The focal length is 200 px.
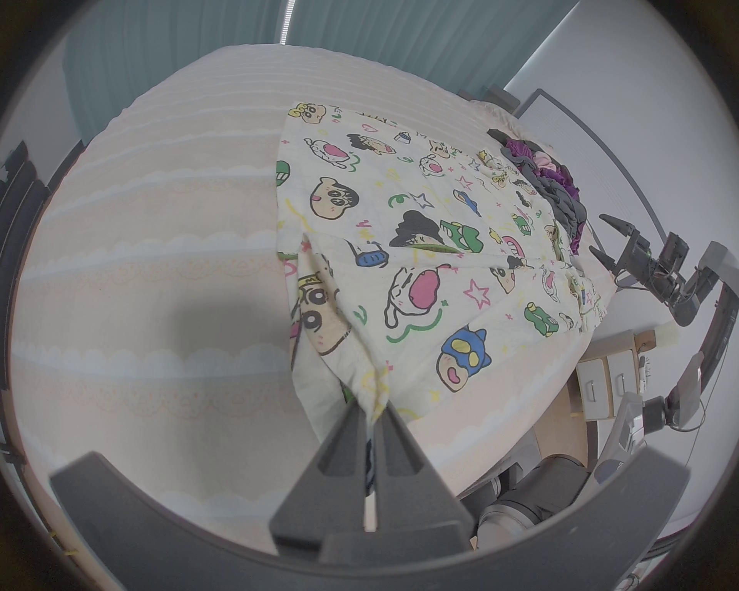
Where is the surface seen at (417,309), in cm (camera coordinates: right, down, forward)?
(3.1, 0.9, 12.4)

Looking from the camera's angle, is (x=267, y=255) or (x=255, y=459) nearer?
(x=255, y=459)

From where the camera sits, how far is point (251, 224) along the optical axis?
0.122 metres

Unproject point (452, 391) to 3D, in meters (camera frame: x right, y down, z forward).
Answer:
(0.054, 0.062, 0.114)

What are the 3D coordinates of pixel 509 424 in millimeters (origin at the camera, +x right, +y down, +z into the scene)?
(116, 107, 124)

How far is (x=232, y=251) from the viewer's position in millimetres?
110

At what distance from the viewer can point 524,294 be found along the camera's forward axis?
0.180 meters

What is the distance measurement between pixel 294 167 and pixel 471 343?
0.656ft

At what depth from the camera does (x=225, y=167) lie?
132 mm

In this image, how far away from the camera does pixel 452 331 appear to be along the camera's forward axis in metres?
0.126

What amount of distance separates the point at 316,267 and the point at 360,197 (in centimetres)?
8.0

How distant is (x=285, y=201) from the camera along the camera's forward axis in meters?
0.134

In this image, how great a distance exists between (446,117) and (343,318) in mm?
616

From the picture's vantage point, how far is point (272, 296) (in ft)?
0.358

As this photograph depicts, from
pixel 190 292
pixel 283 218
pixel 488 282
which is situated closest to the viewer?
pixel 190 292

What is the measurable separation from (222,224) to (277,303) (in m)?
0.072

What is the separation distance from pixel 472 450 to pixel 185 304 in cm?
20.5

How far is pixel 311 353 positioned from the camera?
0.097 m

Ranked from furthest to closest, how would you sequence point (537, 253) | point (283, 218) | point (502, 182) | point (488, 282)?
1. point (502, 182)
2. point (537, 253)
3. point (488, 282)
4. point (283, 218)

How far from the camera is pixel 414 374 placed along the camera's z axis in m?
0.108

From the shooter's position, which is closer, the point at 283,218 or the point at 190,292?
the point at 190,292

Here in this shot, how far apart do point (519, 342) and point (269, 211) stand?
0.236 meters

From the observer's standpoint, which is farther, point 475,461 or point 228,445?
point 475,461
